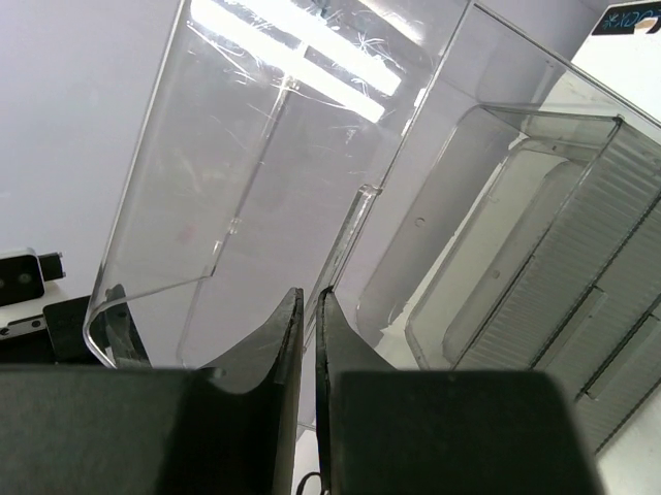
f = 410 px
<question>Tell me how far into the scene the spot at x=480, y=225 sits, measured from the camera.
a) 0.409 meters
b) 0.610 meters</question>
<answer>a</answer>
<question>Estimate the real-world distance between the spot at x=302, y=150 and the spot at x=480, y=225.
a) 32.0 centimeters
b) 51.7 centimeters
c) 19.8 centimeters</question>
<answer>c</answer>
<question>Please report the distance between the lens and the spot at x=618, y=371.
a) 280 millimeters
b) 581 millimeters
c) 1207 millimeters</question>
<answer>a</answer>
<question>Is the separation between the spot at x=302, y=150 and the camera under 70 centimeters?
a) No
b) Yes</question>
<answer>b</answer>
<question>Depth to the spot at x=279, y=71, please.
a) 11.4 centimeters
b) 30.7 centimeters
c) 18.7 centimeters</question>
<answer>b</answer>
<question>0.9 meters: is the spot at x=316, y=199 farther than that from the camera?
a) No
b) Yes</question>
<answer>a</answer>
